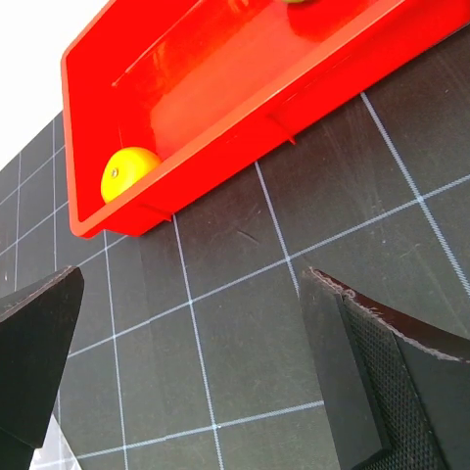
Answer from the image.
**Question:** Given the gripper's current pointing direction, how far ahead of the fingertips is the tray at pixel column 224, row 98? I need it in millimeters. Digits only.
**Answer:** 284

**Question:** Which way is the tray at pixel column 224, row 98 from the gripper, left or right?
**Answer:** right

